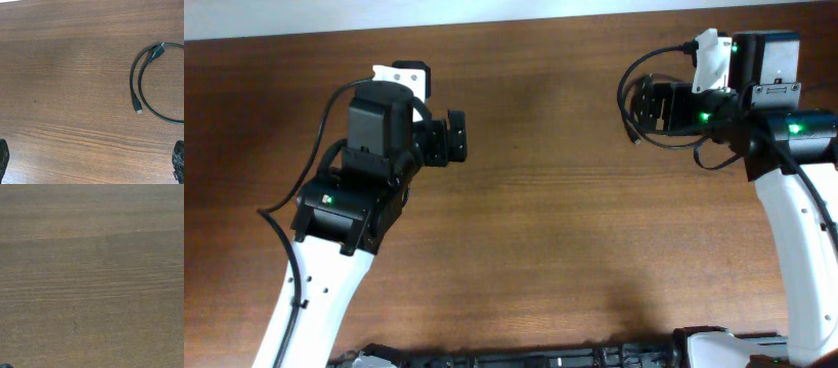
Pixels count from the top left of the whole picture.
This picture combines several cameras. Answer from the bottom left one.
- Give me the range from the camera to the spot at pixel <119, 349>.
- 0.403 m
- What distance separates the spot at pixel <37, 214> from the camera?
- 0.522 m
- Please report the distance between the lens and the spot at pixel <54, 306>.
- 0.446 m
- Tell me the distance from the viewpoint to the spot at pixel <35, 313>.
- 0.447 m
- Depth of the spot at pixel <44, 340> from the viewer?
- 0.427 m
